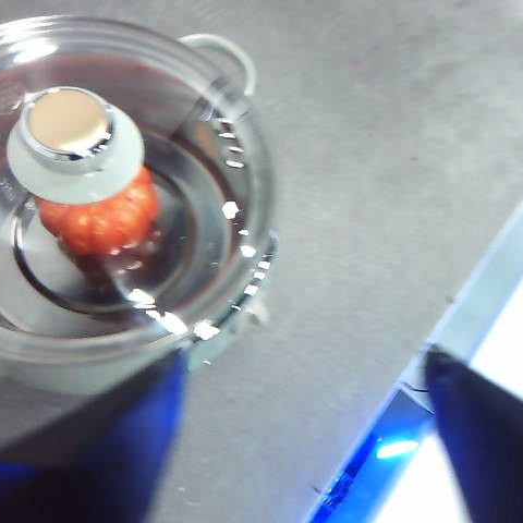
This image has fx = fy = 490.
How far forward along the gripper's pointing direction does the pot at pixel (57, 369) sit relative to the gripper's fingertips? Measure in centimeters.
13.2 cm ahead.
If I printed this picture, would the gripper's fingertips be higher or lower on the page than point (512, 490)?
The gripper's fingertips are higher in the picture.
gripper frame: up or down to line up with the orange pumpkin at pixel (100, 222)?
It's down in the gripper's frame.
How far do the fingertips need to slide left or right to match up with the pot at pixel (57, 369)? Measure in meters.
Estimate: 0.142 m left.
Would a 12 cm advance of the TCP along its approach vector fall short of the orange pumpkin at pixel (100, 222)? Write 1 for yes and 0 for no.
1
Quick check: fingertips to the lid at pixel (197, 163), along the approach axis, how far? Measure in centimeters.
Still 31.6 cm.
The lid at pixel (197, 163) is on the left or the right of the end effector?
Left.
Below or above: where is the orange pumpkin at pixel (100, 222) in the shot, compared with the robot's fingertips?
In the shot, the orange pumpkin at pixel (100, 222) is above the robot's fingertips.
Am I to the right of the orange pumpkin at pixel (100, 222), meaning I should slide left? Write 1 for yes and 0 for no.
1
